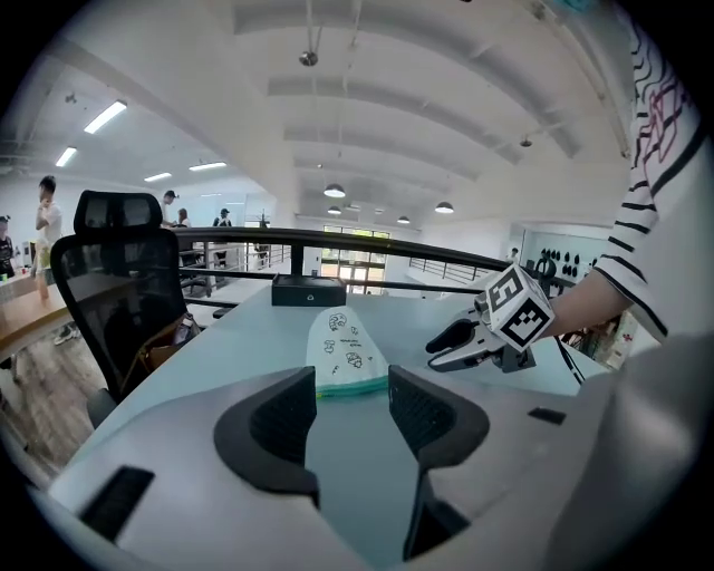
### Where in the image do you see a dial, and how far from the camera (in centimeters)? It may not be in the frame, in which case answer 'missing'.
missing

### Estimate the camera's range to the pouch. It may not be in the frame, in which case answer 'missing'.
From where the picture was taken, the pouch is about 27.8 cm away.

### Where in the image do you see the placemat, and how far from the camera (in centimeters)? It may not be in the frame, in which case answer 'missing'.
missing

